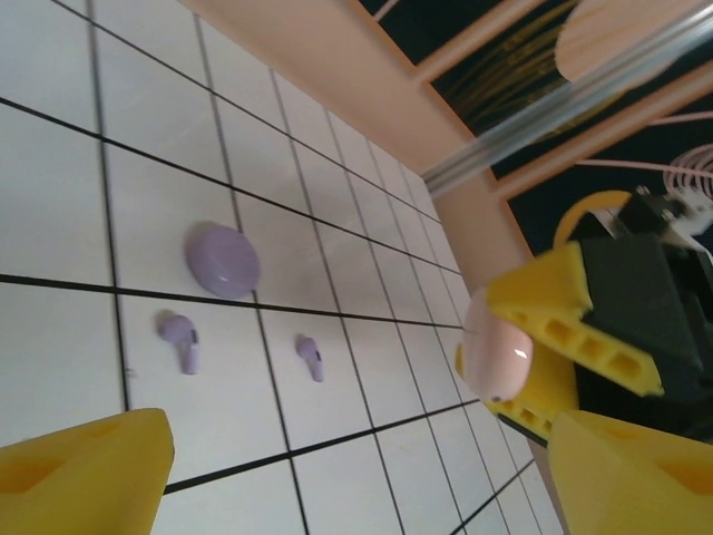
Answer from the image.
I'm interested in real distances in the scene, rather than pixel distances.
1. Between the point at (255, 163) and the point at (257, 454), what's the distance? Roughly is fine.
~24 centimetres
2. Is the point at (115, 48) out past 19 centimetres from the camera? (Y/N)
Y
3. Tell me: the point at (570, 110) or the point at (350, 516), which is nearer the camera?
The point at (350, 516)
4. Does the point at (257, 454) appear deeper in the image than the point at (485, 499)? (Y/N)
N
